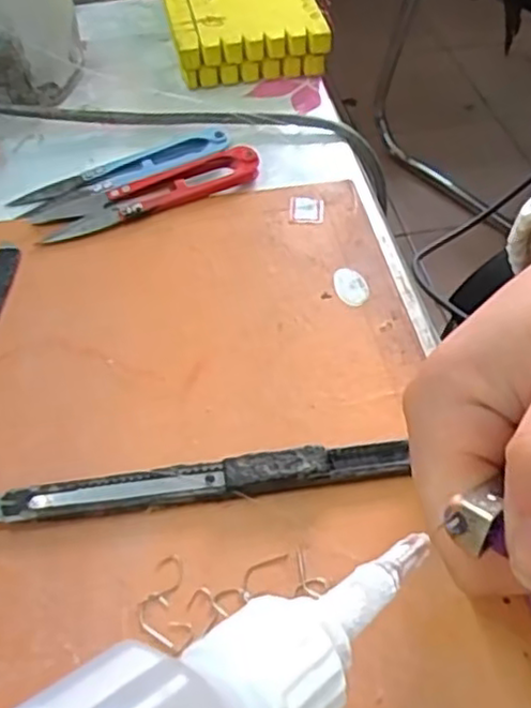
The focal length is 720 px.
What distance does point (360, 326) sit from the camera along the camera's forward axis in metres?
0.269

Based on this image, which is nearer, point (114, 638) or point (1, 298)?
point (114, 638)

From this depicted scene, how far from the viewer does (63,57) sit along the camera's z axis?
0.352 metres

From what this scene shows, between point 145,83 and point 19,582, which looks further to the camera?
point 145,83

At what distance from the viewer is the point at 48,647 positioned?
0.657 ft

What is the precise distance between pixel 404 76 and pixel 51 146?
1.271 meters

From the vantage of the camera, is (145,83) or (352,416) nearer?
(352,416)

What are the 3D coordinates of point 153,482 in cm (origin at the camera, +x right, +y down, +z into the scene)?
(-3.4, 3.9, 22.6)

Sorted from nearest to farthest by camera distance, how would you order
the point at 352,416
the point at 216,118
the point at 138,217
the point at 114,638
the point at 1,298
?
the point at 114,638 < the point at 352,416 < the point at 1,298 < the point at 138,217 < the point at 216,118

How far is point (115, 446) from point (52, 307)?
0.213ft

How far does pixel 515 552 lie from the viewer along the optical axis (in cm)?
15.8

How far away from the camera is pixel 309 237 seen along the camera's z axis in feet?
0.982

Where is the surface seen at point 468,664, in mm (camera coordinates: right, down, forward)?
(53, 81, 197)

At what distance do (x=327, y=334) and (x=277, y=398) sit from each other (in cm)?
3.4

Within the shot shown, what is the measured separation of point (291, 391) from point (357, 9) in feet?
4.475

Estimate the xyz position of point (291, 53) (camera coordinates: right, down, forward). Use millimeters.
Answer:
(14, -157, 366)

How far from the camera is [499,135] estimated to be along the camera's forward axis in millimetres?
1474

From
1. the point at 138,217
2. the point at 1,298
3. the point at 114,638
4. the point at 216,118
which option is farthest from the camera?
the point at 216,118

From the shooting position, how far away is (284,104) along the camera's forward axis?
0.366 metres

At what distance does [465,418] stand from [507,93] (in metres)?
1.561

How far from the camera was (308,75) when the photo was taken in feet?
1.241

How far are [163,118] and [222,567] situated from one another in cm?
22.3

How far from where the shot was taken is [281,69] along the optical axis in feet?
1.228
